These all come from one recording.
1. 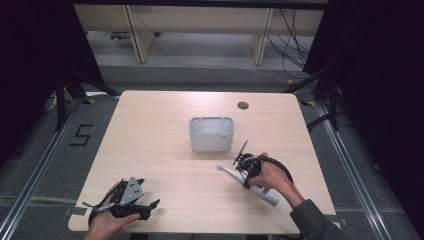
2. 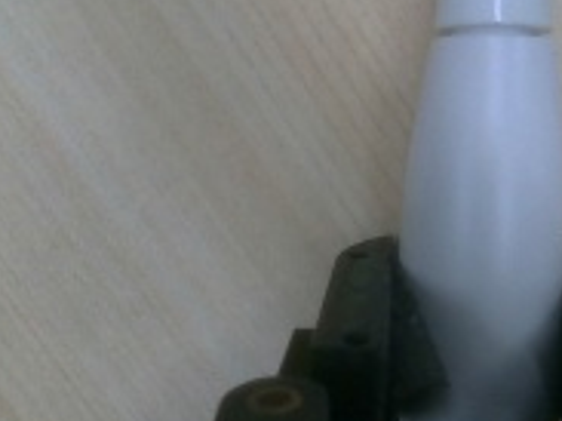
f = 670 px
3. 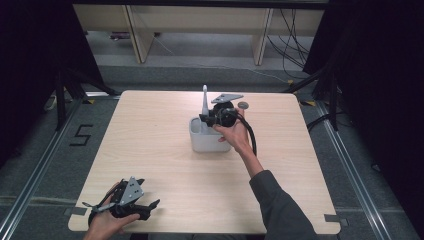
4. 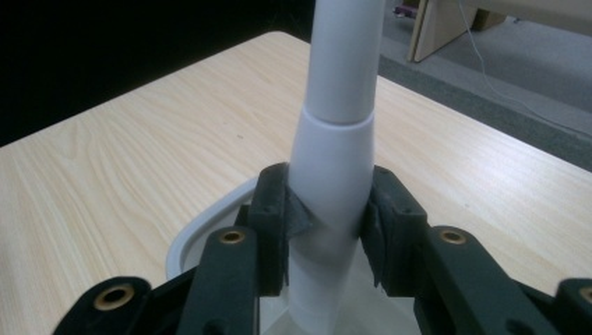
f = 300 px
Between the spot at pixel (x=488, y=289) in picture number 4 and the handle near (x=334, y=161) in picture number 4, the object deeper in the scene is the handle near (x=334, y=161) in picture number 4.
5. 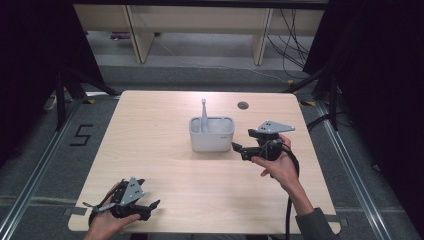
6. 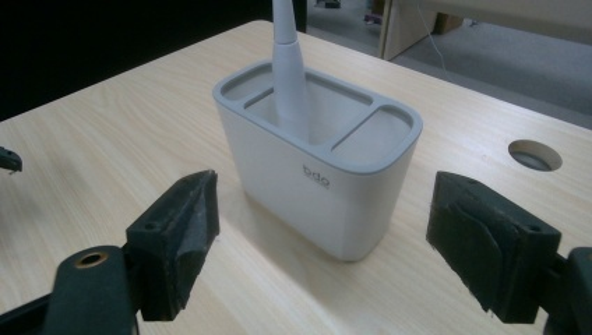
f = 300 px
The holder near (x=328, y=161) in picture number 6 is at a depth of 171 mm.
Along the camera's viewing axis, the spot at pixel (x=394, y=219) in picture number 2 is 102 mm out.
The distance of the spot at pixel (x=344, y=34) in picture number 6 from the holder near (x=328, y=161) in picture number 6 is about 2131 mm.
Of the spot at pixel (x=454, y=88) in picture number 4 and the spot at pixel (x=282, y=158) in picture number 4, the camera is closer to the spot at pixel (x=282, y=158) in picture number 4.
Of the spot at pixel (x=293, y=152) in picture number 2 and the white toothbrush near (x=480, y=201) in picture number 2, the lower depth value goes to the white toothbrush near (x=480, y=201) in picture number 2.
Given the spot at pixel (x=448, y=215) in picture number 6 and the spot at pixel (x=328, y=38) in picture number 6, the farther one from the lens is the spot at pixel (x=328, y=38) in picture number 6.
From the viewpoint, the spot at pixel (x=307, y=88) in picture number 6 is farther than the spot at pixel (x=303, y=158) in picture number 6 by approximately 67 mm.
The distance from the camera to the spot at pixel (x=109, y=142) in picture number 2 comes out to 117 mm.
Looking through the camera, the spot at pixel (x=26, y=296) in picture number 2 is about 126 mm away.
